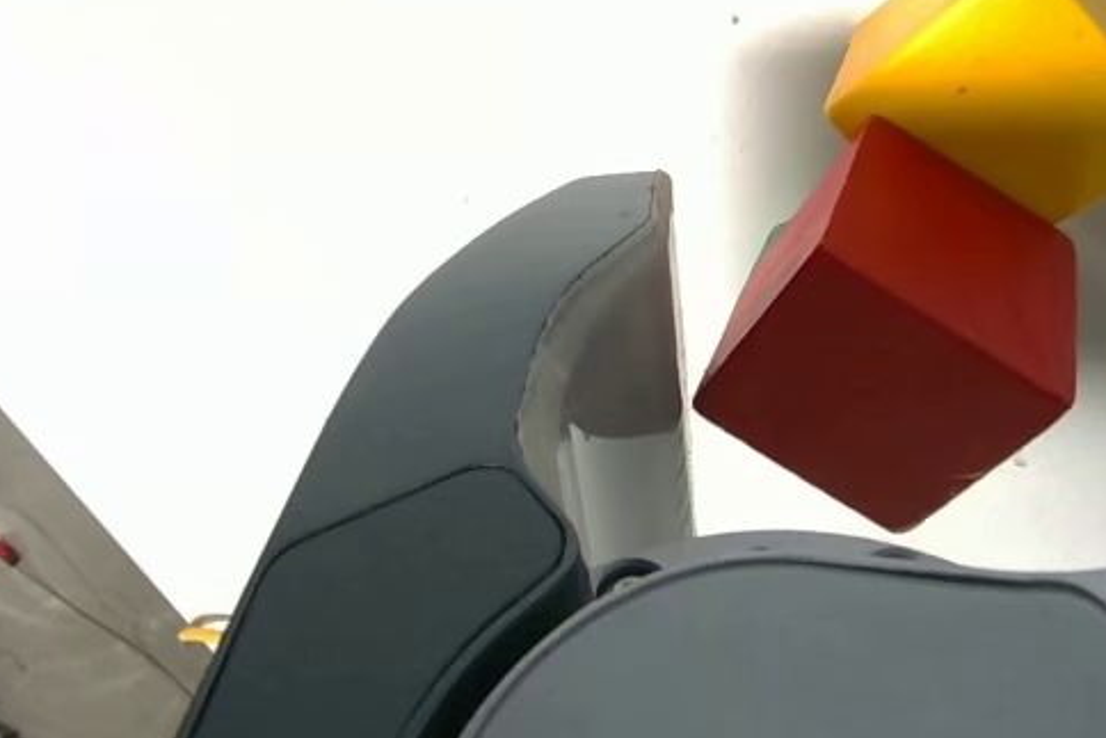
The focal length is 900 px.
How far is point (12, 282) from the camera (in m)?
0.349
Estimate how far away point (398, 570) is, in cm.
6.8
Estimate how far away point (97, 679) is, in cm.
293.8
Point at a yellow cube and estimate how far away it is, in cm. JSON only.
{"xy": [1018, 55], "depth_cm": 13.2}
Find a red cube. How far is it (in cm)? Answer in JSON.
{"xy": [894, 353], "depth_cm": 12.2}
